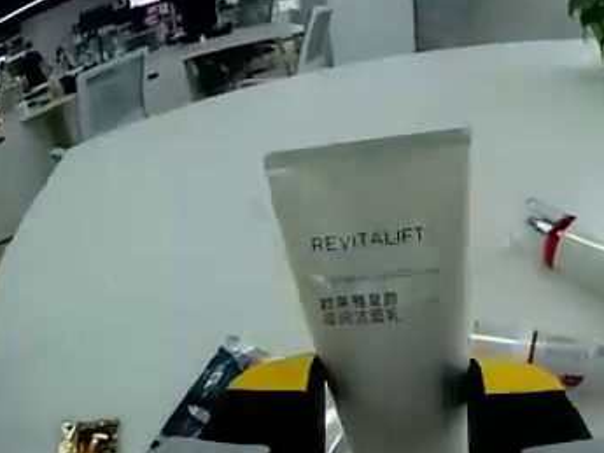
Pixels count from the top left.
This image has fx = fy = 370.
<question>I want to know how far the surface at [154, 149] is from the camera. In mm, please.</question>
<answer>664 mm</answer>
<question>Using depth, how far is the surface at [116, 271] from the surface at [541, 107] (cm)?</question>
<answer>68.4 cm</answer>
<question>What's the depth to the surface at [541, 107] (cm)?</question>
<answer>51.7 cm</answer>
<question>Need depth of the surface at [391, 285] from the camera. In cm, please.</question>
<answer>9.8 cm</answer>
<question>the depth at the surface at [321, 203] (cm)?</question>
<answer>10.0 cm</answer>
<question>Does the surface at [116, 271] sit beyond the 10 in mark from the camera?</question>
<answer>yes</answer>
